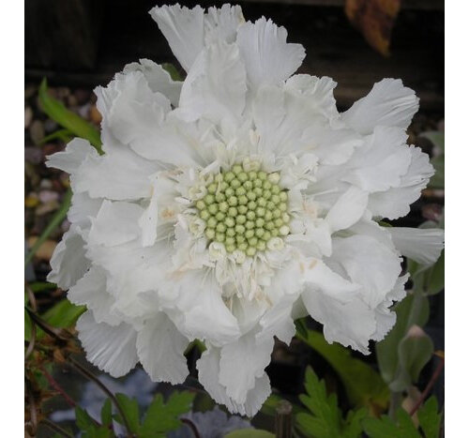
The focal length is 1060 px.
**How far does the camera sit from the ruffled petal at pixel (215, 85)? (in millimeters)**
It's roughly 200 mm from the lens.

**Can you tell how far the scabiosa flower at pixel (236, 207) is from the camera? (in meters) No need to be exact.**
0.21 m, roughly.

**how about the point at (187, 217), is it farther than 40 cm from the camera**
no

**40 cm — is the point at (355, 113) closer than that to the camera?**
yes

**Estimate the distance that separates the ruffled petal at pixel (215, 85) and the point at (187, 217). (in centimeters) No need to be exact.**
Close to 3 cm.

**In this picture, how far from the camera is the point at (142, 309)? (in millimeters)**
I'd estimate 202 mm.

